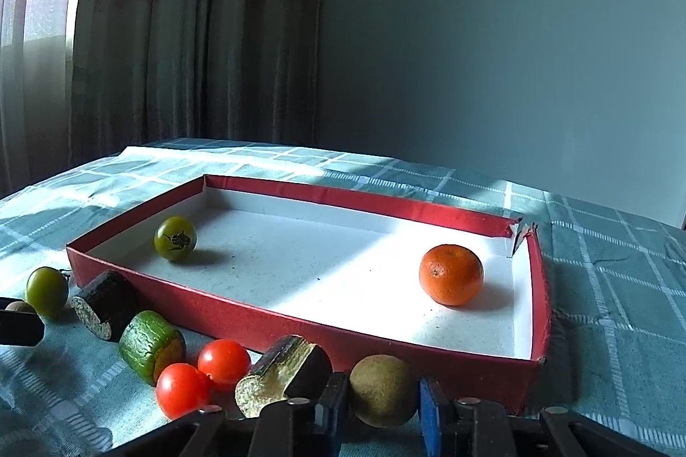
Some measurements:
Query: Which would the camera see as farther away: the orange or the red tray? Reply in plain English.
Result: Between the red tray and the orange, the one that lies farther from the camera is the orange.
Query: Do you know how wide the orange is in millimetres? Reply in plain English.
Result: For the orange, the width is 42 mm.
Query: How much distance separates the camera from the green tomato in millimetres? Reply in plain English.
Result: The green tomato sits 269 mm from the camera.
